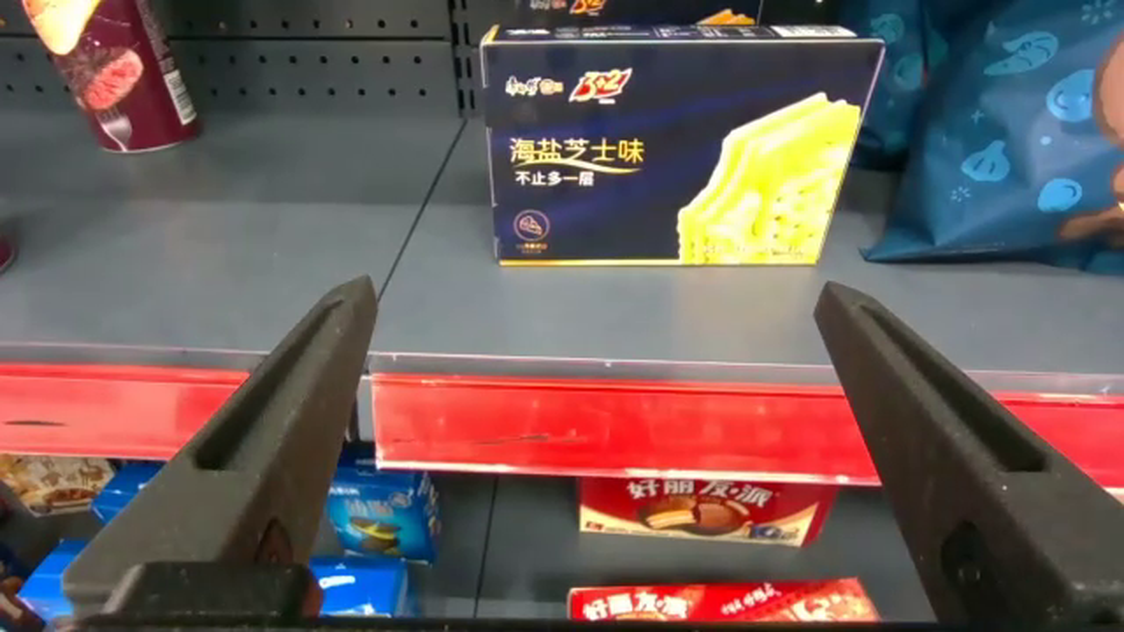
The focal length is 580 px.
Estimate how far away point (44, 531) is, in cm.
60.4
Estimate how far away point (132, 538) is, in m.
0.063
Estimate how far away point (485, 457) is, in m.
0.234
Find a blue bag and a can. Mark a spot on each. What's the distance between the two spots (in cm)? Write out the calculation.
Blue bag: pixel (1012, 183), depth ≈ 25.0 cm
Can: pixel (102, 37), depth ≈ 34.7 cm
Offset across the image ≈ 48.9 cm
Depth offset = 34.7 − 25.0 = 9.7 cm
Straight-line distance = √(offset across the image² + depth offset²) = √(48.9² + 9.7²) = 49.9 cm
